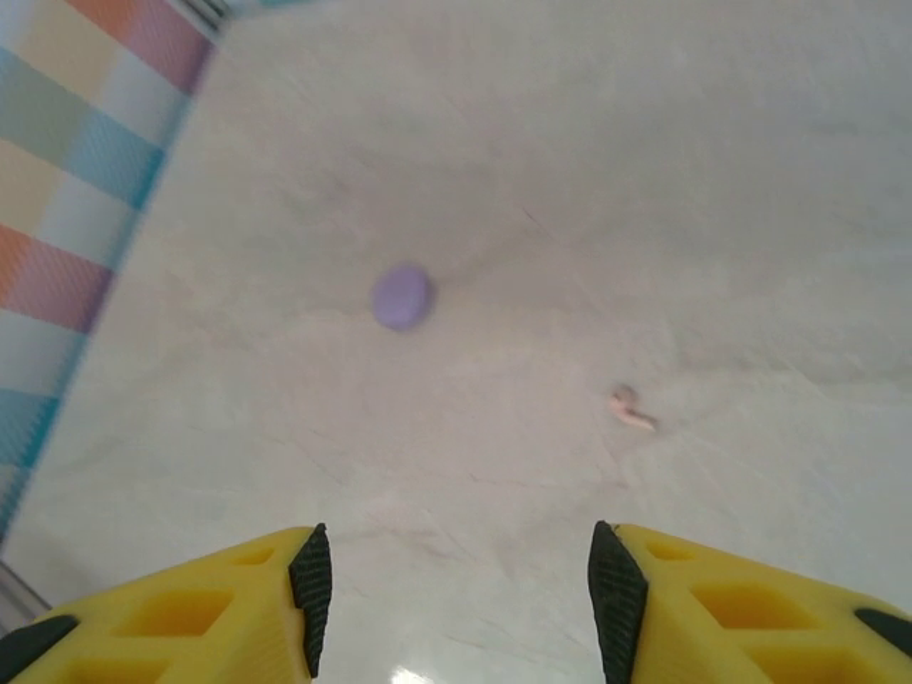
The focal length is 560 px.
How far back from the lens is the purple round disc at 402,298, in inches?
16.6
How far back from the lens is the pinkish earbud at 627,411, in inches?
13.4
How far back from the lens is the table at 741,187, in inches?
13.7
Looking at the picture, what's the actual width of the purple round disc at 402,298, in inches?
1.9
